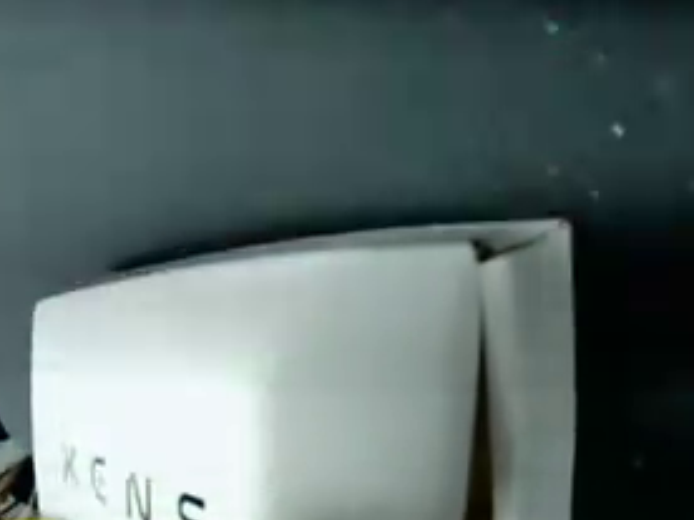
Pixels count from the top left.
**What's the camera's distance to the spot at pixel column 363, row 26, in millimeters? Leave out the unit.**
124

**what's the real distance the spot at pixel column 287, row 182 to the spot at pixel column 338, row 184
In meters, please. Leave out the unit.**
0.018

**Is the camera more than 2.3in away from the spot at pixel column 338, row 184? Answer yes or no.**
yes

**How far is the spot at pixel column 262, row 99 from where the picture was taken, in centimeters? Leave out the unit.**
14.9

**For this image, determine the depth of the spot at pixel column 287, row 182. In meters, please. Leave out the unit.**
0.152

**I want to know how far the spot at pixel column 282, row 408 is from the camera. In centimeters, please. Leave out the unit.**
9.9

